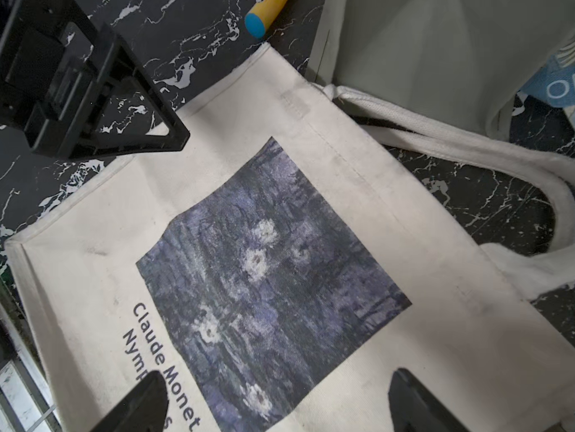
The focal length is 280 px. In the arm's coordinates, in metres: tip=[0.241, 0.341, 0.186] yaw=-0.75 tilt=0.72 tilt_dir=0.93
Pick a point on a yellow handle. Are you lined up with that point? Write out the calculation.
Yellow handle: pixel (262, 14)
Spot straight below the gripper: (297, 336)
Gap right in the picture: about -0.036 m
Gap up in the picture: about 0.295 m
Picture right, in the arm's axes = (cos(yaw), sin(yaw)) = (cos(-0.75), sin(-0.75)) = (0.732, -0.682)
Picture up, in the arm's axes = (-sin(yaw), cos(yaw)) = (0.682, 0.732)
Move = gap right * picture right + gap up * picture up = -0.036 * (0.732, -0.682) + 0.295 * (0.682, 0.732) = (0.175, 0.240) m
Goal = tip + move = (0.241, 0.341) + (0.175, 0.240) = (0.416, 0.581) m
Distance to move = sqrt(0.175^2 + 0.240^2) = 0.297 m
Lined up (within 0.02 m)? 0.297 >= 0.02, so no
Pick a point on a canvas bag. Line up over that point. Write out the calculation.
Canvas bag: pixel (136, 260)
Spot straight below the gripper: (297, 336)
Gap right in the picture: about -0.153 m
Gap up in the picture: about 0.058 m
Picture right, in the arm's axes = (cos(yaw), sin(yaw)) = (cos(-0.75), sin(-0.75)) = (0.732, -0.682)
Picture up, in the arm's axes = (-sin(yaw), cos(yaw)) = (0.682, 0.732)
Move = gap right * picture right + gap up * picture up = -0.153 * (0.732, -0.682) + 0.058 * (0.682, 0.732) = (-0.072, 0.147) m
Goal = tip + move = (0.241, 0.341) + (-0.072, 0.147) = (0.169, 0.488) m
Distance to move = sqrt((-0.072)^2 + 0.147^2) = 0.164 m
Lined up to begin with (within 0.02 m)? 0.164 >= 0.02, so no
